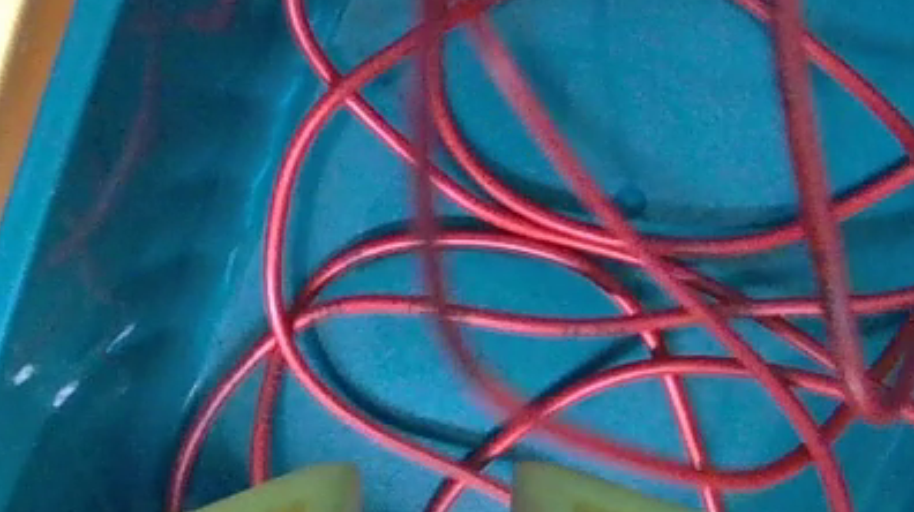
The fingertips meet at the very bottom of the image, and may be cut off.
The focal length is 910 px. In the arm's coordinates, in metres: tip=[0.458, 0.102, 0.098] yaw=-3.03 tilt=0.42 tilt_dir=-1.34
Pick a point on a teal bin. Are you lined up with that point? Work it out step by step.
Teal bin: pixel (77, 213)
Where the gripper would land: (457, 340)
Error right in the picture ≈ -0.048 m
Error up in the picture ≈ 0.030 m
Picture right, in the arm's axes = (cos(yaw), sin(yaw)) = (cos(-3.03), sin(-3.03)) = (-0.994, -0.111)
Picture up, in the arm's axes = (-sin(yaw), cos(yaw)) = (0.111, -0.994)
Move = error right × picture right + error up × picture up = -0.048 × (-0.994, -0.111) + 0.030 × (0.111, -0.994) = (0.051, -0.024) m
Target = tip + move = (0.458, 0.102) + (0.051, -0.024) = (0.509, 0.078) m
Length of the move = √(0.051² + (-0.024)²) = 0.056 m
Lined up (within 0.02 m)? 0.056 ≥ 0.02, so no
